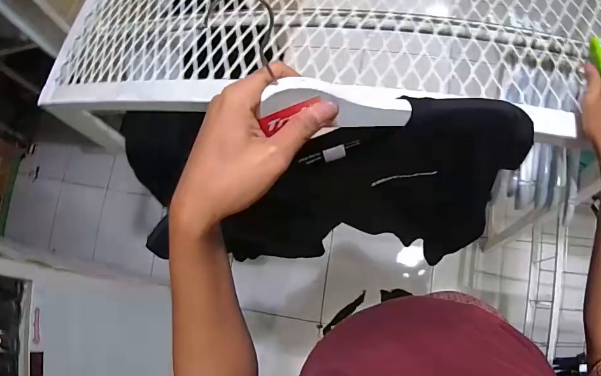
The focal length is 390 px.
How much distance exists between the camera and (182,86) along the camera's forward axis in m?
0.50

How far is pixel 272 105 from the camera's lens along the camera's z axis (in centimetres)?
29.2

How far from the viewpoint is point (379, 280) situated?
1.37 meters

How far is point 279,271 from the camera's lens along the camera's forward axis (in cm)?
144.9

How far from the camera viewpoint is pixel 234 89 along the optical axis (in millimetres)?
277

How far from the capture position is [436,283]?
137.0 centimetres

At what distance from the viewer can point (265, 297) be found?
1.44 m

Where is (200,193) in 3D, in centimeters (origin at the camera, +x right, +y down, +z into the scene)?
(-7.1, 0.4, 27.2)

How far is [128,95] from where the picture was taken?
1.628 feet

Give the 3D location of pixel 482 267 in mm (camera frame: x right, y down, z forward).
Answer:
(665, 299, 1321)

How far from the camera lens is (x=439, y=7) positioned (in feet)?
2.56
